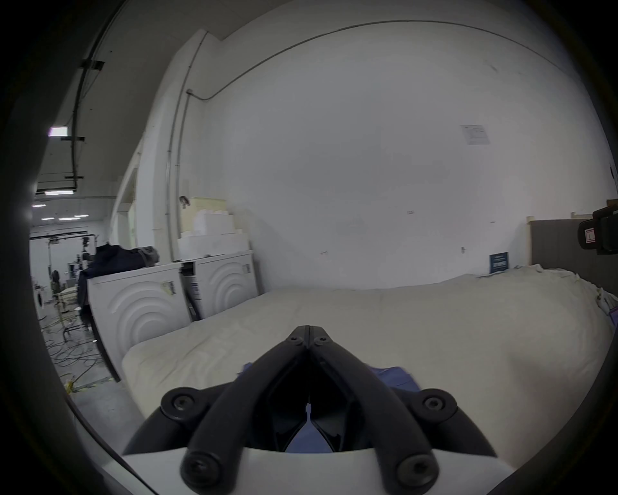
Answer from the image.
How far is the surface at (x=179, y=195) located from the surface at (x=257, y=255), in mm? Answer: 1150 millimetres
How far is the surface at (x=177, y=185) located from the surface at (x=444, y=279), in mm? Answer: 2571 millimetres
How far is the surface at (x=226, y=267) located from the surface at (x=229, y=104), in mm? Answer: 1963 millimetres
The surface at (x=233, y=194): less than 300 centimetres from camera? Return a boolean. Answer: true
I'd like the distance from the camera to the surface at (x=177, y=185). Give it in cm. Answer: 158.4 centimetres
